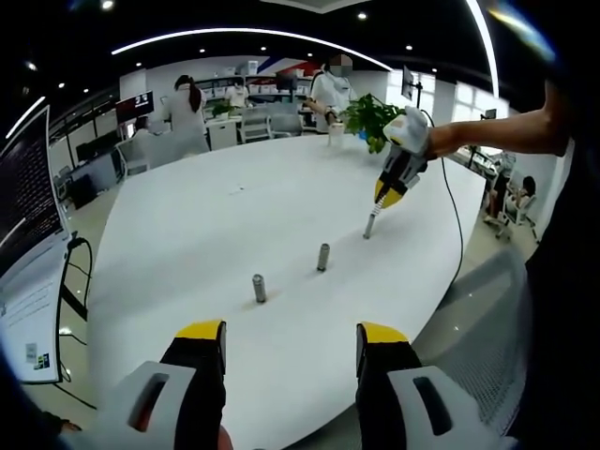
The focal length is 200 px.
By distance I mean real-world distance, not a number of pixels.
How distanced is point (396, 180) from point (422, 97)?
19.739ft

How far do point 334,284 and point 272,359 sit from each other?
0.527 ft

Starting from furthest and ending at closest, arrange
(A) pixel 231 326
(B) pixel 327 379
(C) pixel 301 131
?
(C) pixel 301 131 → (A) pixel 231 326 → (B) pixel 327 379

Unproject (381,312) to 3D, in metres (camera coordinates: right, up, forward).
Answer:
(0.137, -0.126, 0.277)

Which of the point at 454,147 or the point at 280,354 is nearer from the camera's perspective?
the point at 280,354

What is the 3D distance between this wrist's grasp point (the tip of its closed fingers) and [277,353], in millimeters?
155

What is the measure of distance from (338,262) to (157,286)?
0.351 m

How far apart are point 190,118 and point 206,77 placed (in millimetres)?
3526

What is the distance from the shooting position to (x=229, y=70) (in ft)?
12.782

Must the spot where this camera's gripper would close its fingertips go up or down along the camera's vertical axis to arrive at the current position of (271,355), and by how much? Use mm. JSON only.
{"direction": "down", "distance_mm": 104}

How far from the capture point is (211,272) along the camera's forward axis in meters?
0.336

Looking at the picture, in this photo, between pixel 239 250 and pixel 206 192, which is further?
pixel 206 192

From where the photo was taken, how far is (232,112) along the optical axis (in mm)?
3017

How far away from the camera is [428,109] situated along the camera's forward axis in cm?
370.8

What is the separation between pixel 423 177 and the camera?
784 mm

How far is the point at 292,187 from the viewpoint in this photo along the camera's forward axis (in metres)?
0.613

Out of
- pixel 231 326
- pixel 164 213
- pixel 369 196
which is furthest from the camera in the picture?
pixel 369 196

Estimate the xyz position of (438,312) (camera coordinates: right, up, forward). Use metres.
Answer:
(0.301, -0.166, 0.313)

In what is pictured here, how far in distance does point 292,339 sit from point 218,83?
236.89 inches

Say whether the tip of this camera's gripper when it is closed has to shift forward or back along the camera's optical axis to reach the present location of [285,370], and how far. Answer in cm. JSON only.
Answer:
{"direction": "forward", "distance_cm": 9.5}

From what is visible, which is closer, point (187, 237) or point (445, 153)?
point (445, 153)

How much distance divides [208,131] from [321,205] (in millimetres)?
2726

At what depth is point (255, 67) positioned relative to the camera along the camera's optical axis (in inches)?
163.61

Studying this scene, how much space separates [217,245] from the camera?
394 millimetres

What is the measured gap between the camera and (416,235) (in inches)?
17.06

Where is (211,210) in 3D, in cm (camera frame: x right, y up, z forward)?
(-22.5, 6.2, 50.1)

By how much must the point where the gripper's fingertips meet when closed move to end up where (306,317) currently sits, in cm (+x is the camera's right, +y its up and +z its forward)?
(1.3, -6.5, 16.0)
